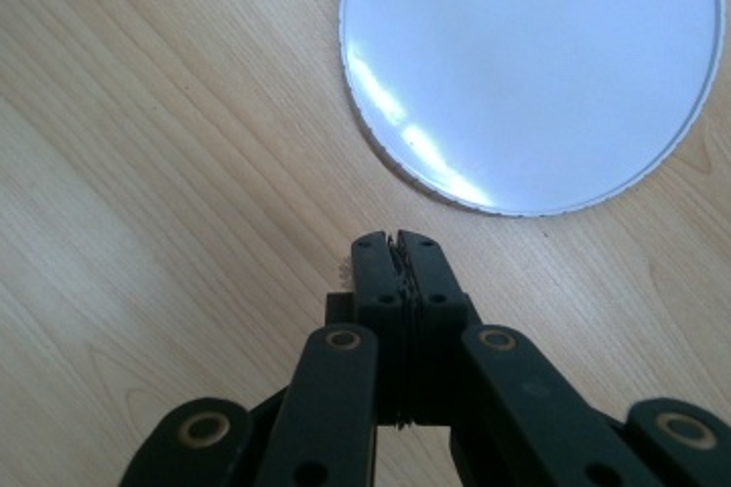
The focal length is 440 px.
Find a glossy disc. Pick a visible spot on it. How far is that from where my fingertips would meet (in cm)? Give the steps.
Where the fingertips would meet: at (389, 268), depth ~ 11.2 cm
Glossy disc: at (530, 98), depth ~ 19.9 cm
Ahead = object depth - fingertip depth = 19.9 - 11.2 = 8.7 cm
Right of the fingertips ~ 7.1 cm
Down from the fingertips ~ -7.2 cm
Distance = sqrt(ahead**2 + right**2 + down**2) = sqrt(8.7**2 + 7.1**2 + (-7.2)**2) = 13.3 cm
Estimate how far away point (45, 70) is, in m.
0.210
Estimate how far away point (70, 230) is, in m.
0.215
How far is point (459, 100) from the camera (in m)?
0.198
